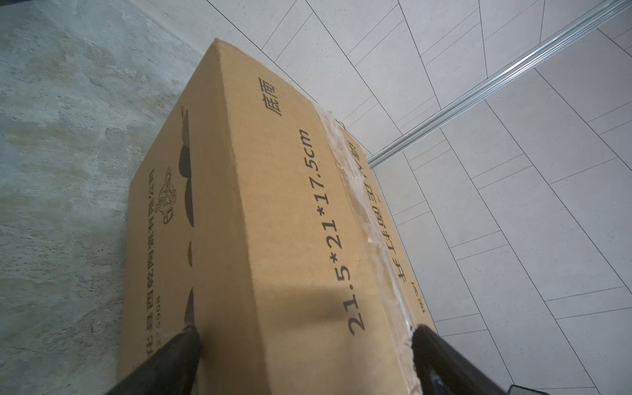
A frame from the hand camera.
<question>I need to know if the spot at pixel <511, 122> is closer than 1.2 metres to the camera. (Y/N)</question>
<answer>Y</answer>
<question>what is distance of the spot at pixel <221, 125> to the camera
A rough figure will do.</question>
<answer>0.11 metres</answer>
